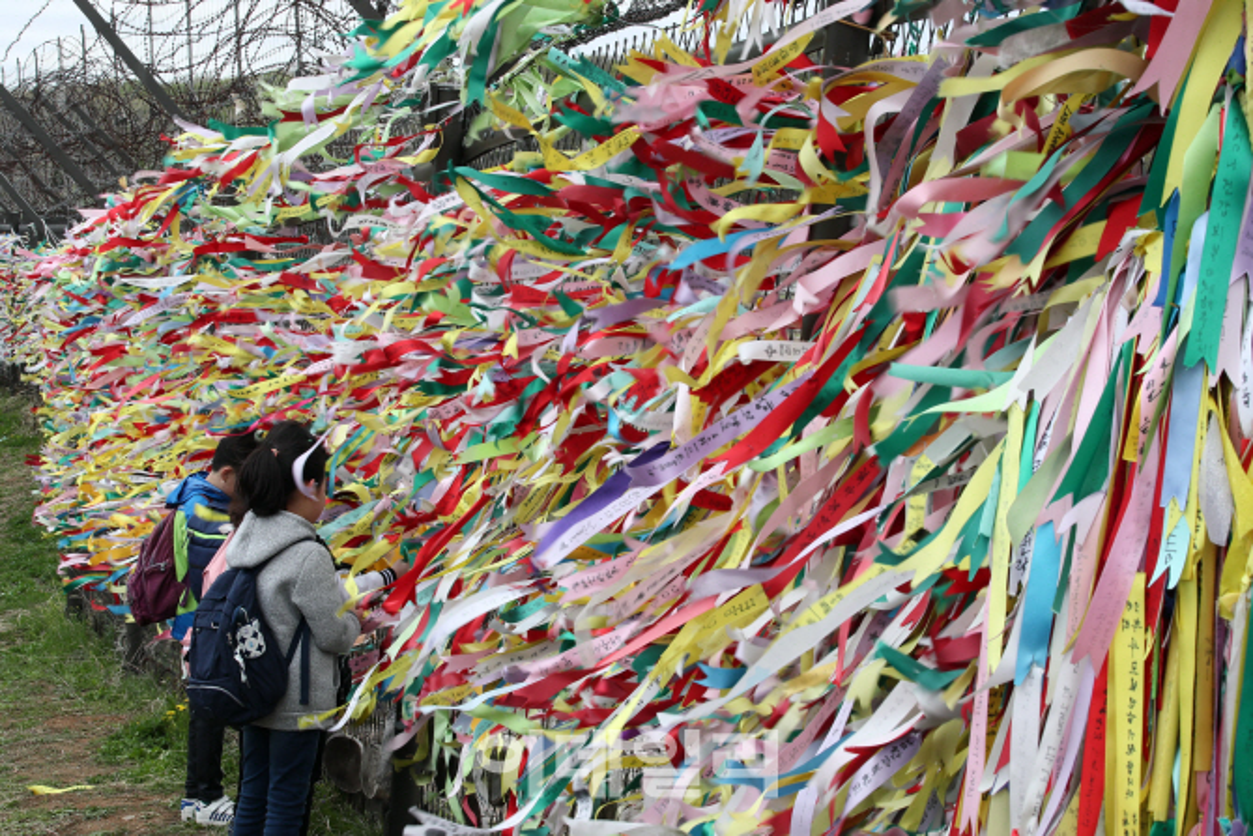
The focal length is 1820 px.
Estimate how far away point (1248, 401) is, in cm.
245.2
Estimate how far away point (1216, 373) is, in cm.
246.5
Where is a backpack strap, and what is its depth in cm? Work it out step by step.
Pixel: (305, 655)
Edges: (302, 616), (303, 704)
Apparent span = √((303 - 302)² + (704 - 616)²) = 88 px
Actual span ≈ 22.8 cm
Distance from the camera = focal length · actual span / apparent span = 1820 · 22.8 / 88 = 471.5 cm
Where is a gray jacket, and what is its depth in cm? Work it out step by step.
Pixel: (294, 599)
Edges: (275, 515), (322, 711)
Apparent span = √((322 - 275)² + (711 - 515)²) = 202 px
Actual span ≈ 52.0 cm
Distance from the camera = focal length · actual span / apparent span = 1820 · 52.0 / 202 = 468.5 cm
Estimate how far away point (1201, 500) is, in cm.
246.7
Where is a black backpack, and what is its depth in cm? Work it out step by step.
Pixel: (240, 653)
Edges: (232, 569), (244, 724)
Apparent span = √((244 - 232)² + (724 - 569)²) = 155 px
Actual span ≈ 39.8 cm
Distance from the camera = focal length · actual span / apparent span = 1820 · 39.8 / 155 = 467.3 cm
